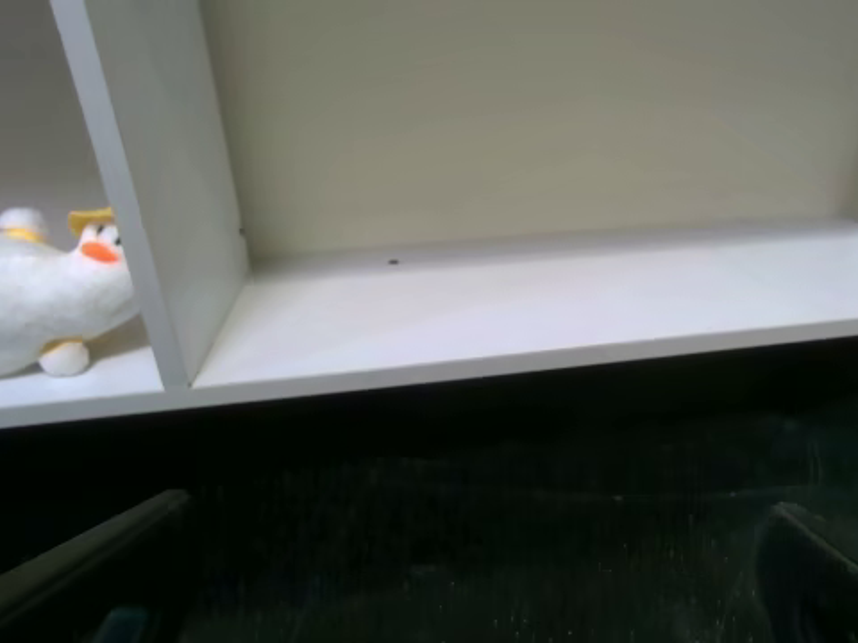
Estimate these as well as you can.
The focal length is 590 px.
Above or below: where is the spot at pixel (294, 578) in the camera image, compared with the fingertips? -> The spot at pixel (294, 578) appears below the fingertips in the camera image.
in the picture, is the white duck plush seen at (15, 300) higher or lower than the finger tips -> The white duck plush seen at (15, 300) is higher in the picture.
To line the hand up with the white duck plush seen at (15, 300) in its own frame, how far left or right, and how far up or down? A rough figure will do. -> The gripper should go 23 centimetres left and 5 centimetres down.
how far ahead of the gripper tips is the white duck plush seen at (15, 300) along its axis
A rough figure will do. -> That'd be 18 centimetres.
